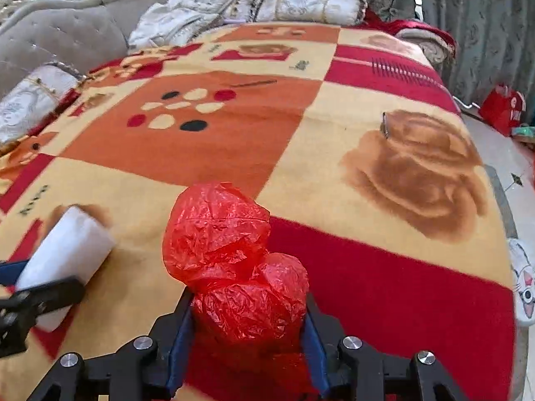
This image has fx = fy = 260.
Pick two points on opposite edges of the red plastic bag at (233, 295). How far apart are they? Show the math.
Actual size ≈ 5.0 cm
Endpoints: (193, 314), (301, 264)
Size in the image = √((301 - 193)² + (314 - 264)²) = 119 px
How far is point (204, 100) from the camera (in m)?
0.312
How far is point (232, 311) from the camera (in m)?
0.095
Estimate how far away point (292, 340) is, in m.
0.097
